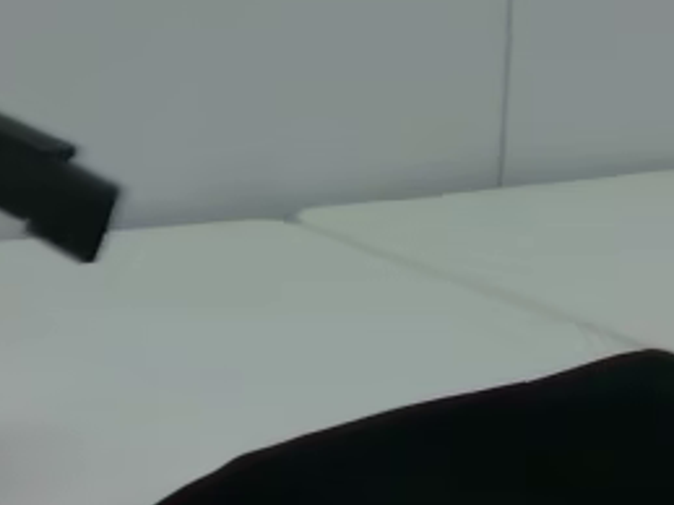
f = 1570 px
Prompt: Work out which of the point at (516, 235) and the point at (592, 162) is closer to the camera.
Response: point at (516, 235)

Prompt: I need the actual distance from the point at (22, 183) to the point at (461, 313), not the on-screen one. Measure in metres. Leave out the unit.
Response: 0.293

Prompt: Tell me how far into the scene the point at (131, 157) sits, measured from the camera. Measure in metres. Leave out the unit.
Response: 0.872

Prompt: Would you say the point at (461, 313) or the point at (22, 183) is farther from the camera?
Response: point at (461, 313)

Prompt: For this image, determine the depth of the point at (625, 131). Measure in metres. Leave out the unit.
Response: 1.082

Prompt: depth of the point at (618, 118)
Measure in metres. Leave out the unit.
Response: 1.075

